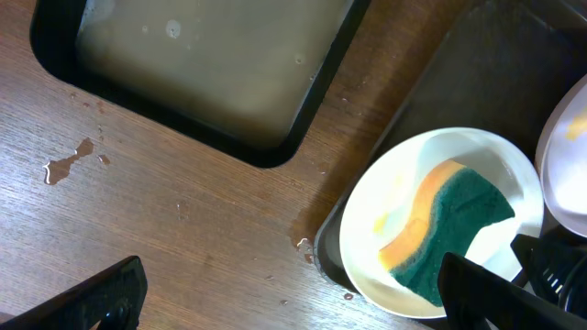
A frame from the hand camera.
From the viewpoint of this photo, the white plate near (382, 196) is 27.4 cm away.
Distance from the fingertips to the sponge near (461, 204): 20.5 cm.
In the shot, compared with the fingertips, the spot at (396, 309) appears lower.
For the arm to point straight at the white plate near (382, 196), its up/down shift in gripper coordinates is 7.3 cm down.
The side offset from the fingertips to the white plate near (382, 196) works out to 8.1 cm to the right.
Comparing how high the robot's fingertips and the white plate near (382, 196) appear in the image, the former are lower.
